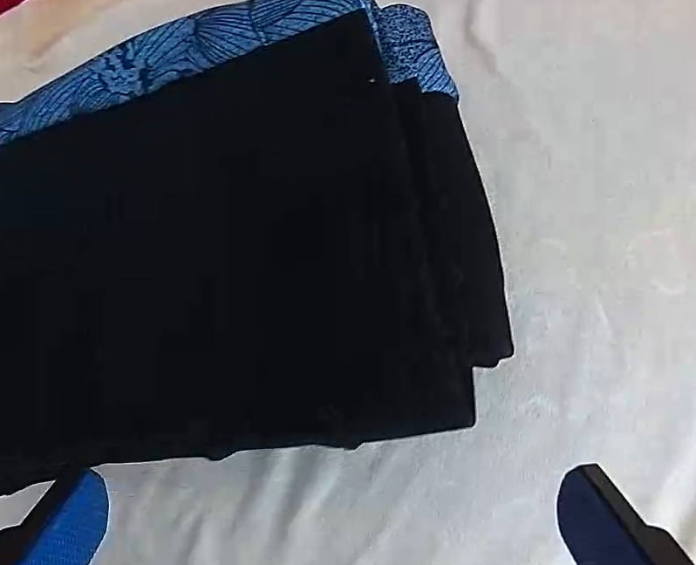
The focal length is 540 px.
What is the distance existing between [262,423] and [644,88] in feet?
0.839

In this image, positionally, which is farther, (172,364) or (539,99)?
(539,99)

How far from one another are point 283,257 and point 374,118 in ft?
0.196

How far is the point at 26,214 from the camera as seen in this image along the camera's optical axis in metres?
0.221

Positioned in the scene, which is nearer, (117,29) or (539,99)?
(539,99)

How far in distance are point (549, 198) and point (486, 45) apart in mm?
95

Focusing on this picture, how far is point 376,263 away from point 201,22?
14.2 cm

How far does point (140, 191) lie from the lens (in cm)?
20.8

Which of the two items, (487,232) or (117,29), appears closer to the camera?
(487,232)

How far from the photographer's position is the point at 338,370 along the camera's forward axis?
0.571 feet

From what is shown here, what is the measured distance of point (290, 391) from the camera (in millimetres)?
178

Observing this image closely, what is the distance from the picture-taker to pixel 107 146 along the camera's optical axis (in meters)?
0.218

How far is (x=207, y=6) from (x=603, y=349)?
319 mm

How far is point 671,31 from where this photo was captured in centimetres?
25.0

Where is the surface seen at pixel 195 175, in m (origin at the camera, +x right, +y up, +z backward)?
(-0.059, 0.043, -0.202)

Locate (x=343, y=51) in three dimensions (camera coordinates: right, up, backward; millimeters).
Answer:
(-1, 88, -191)

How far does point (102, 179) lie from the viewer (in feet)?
0.704

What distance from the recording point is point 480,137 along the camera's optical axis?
0.836ft

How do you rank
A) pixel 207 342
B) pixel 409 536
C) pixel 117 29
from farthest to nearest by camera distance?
pixel 117 29 → pixel 409 536 → pixel 207 342

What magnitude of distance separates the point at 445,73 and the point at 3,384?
249mm

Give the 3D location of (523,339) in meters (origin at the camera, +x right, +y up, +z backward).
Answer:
(0.080, -0.025, -0.232)

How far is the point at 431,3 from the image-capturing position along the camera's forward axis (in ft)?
0.919

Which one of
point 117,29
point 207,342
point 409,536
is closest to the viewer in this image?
point 207,342
